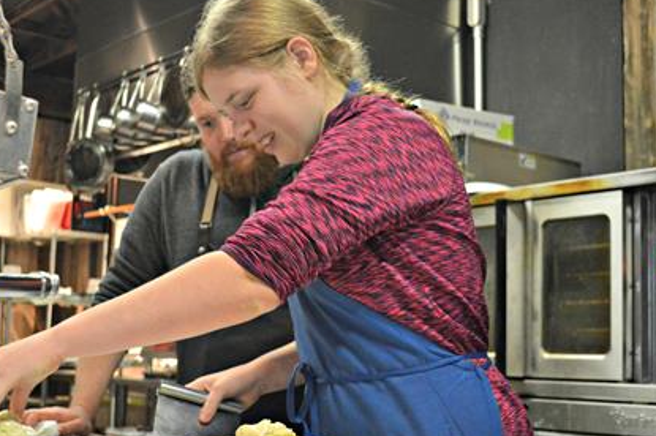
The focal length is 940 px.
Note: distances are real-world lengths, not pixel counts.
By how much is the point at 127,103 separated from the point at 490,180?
2.35 m

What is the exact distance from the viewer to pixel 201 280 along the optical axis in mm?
1091

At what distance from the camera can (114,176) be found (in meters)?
5.36

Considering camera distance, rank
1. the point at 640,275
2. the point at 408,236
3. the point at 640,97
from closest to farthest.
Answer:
the point at 408,236 < the point at 640,275 < the point at 640,97

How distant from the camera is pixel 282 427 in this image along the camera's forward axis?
4.11 feet

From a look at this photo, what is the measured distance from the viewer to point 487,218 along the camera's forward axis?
3290 millimetres

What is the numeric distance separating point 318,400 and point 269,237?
15.0 inches

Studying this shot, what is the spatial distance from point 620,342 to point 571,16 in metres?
1.91

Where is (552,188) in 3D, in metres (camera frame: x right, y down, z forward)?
(0.73, -0.09, 3.09)

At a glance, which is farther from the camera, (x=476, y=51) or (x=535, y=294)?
(x=476, y=51)

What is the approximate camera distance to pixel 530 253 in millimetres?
3188

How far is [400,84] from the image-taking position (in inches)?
175

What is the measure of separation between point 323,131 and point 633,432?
1844mm

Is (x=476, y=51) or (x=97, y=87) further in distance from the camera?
(x=97, y=87)

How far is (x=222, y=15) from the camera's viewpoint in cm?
140

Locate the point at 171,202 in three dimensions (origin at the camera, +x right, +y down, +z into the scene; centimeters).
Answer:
(-39, -4, 230)

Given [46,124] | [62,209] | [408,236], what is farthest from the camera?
[46,124]

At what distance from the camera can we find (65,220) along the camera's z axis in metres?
6.42

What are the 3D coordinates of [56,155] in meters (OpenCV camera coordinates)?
(-2.55, -0.59, 8.68)

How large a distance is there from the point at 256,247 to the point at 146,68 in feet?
13.5

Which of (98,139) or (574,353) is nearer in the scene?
(574,353)

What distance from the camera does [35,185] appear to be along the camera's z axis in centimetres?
689

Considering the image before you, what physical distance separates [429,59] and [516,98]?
473 millimetres
